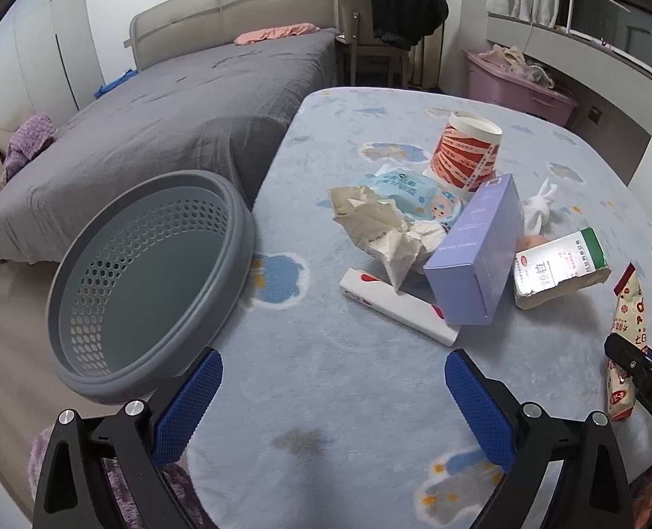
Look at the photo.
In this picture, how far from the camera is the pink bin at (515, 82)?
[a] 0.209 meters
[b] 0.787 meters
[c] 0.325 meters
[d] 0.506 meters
b
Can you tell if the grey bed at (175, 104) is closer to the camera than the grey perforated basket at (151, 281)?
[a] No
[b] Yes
a
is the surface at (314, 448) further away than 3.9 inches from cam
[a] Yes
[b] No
a
